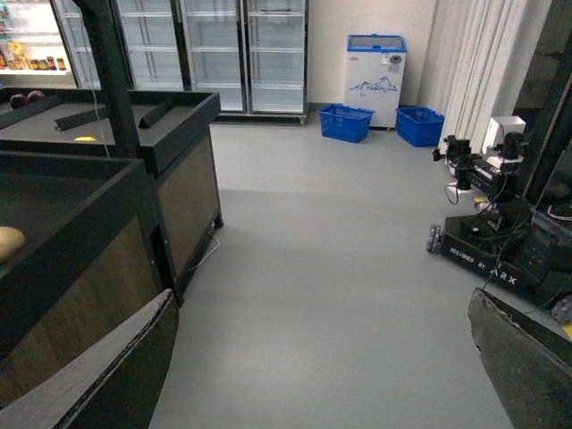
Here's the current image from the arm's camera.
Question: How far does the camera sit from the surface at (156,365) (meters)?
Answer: 0.087

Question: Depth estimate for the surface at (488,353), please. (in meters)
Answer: 0.091

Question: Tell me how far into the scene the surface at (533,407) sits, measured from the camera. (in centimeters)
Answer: 7.7

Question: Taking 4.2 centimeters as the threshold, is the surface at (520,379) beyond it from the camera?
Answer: Yes.

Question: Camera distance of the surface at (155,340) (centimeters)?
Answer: 8.6

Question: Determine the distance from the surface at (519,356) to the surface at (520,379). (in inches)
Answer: 0.2

